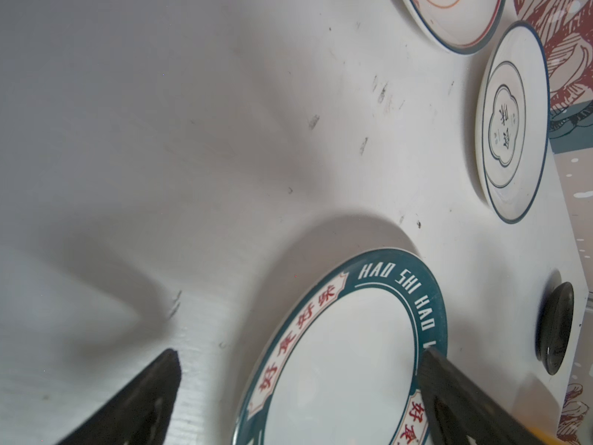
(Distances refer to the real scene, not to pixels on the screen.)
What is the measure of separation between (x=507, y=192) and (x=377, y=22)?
23.8 cm

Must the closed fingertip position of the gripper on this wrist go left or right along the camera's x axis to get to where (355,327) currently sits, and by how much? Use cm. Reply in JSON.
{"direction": "right", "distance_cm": 3.9}

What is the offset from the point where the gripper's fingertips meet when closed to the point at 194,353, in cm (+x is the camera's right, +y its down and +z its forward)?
(-4.5, 0.5, 1.7)

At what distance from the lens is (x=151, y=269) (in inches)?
3.93

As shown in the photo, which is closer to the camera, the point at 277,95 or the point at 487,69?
the point at 277,95

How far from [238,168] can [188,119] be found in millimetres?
27

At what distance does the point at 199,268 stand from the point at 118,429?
2.12 inches

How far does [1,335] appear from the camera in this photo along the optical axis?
79mm

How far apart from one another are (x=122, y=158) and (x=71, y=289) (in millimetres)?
46

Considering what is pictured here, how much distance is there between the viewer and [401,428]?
198 millimetres

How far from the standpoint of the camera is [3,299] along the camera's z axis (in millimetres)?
79

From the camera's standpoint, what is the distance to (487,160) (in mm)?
243

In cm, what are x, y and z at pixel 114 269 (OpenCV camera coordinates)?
(-6.8, 1.6, 9.3)

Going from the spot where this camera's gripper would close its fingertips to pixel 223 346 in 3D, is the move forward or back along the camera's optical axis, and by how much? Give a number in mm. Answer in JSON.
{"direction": "forward", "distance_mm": 24}

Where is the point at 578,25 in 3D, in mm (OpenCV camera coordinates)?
(304, -198, 262)

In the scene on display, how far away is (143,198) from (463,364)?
1.088 feet

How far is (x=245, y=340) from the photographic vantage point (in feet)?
0.410

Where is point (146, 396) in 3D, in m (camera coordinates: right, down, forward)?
(-0.046, 0.049, 0.077)

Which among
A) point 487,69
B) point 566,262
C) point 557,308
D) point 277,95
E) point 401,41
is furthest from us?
point 566,262

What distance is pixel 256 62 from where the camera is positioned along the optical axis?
0.375ft

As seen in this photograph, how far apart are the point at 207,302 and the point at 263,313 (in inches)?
1.17

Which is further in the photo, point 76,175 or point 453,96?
point 453,96

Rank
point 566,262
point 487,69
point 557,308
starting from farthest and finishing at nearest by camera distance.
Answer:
point 566,262
point 557,308
point 487,69

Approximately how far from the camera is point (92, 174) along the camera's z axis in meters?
0.087

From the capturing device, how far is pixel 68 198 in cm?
8.4

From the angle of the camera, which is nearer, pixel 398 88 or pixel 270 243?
pixel 270 243

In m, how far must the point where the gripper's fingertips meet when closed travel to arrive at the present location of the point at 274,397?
0.053
